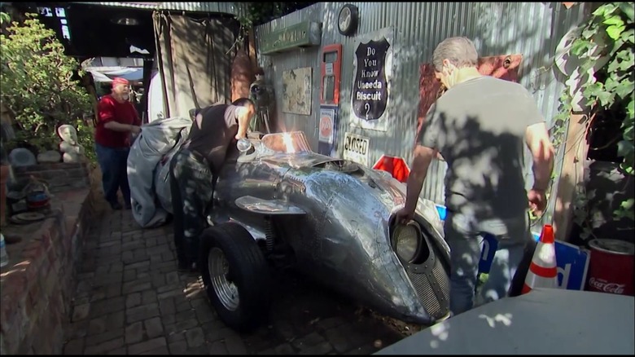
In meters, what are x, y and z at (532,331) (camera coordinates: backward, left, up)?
(-1.52, -0.89, -0.63)

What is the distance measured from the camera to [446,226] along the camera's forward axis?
224 cm

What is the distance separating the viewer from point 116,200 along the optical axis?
564 centimetres

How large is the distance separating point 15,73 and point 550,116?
5648mm

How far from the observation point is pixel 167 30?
22.6 feet

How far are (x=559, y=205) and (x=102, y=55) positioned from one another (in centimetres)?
872

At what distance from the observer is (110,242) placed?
14.3ft

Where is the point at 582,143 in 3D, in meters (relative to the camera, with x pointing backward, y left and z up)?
(-2.68, -1.93, 0.26)

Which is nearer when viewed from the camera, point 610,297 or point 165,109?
point 610,297

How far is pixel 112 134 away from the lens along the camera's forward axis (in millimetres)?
5172

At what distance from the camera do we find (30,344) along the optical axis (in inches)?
79.0

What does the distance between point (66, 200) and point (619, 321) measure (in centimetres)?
552

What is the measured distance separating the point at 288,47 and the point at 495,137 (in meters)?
4.89

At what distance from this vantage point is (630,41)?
2.24 m

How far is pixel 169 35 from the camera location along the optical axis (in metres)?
6.93

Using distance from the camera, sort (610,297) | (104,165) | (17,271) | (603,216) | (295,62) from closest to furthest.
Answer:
1. (610,297)
2. (17,271)
3. (603,216)
4. (104,165)
5. (295,62)

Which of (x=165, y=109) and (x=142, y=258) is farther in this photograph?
(x=165, y=109)

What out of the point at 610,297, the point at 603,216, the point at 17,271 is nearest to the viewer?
the point at 610,297

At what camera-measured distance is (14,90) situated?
468cm

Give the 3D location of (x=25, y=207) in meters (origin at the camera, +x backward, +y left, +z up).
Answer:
(-3.09, 2.46, -0.24)

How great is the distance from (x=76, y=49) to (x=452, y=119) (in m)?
8.21

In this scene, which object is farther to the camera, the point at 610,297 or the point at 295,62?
the point at 295,62

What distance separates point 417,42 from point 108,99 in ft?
13.5
